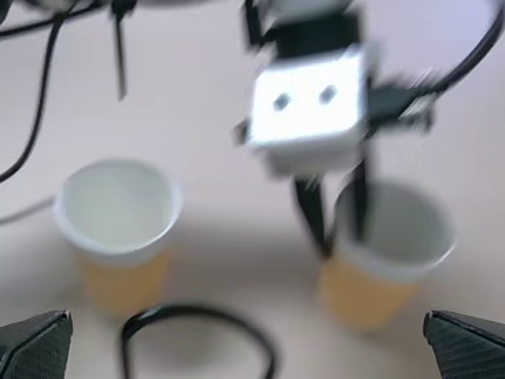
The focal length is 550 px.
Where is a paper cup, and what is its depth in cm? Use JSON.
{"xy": [120, 206], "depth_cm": 34.9}
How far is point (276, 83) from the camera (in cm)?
25.3
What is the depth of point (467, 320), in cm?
9.4
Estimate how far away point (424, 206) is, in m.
0.334
